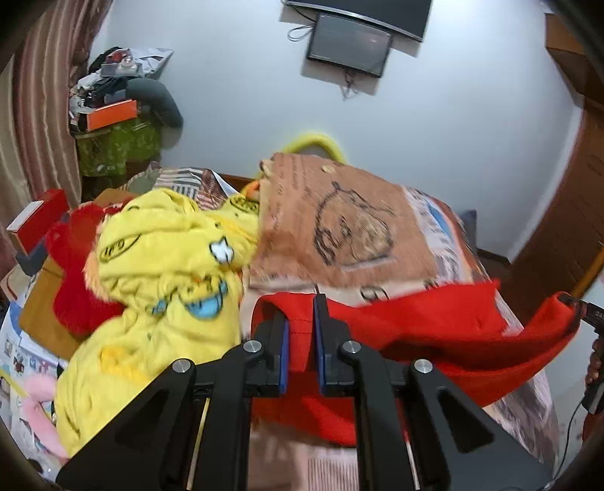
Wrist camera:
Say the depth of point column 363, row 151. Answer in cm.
125.2 centimetres
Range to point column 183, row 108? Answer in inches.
43.4 inches
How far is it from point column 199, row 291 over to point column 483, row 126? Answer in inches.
66.9 inches
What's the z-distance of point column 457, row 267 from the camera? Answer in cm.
49.5 centimetres
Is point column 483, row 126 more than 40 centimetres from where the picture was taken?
yes
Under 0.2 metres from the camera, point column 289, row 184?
no
